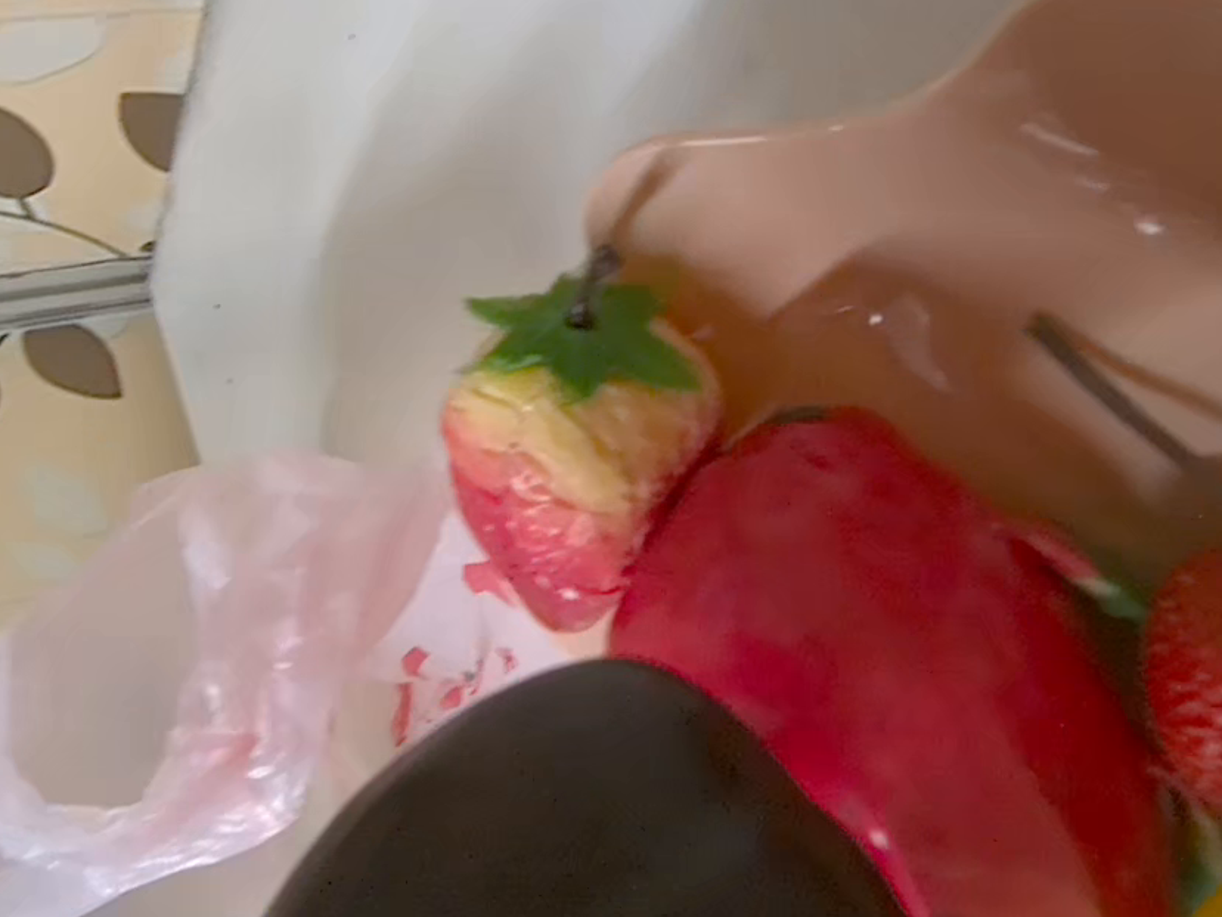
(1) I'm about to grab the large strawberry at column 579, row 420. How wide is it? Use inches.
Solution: around 1.7 in
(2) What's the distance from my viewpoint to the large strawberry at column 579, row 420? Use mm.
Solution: around 174 mm
